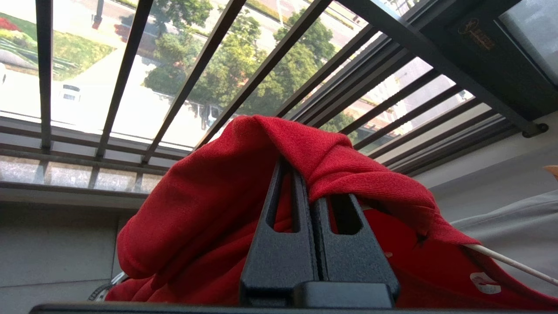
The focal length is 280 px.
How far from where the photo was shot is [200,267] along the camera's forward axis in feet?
0.510
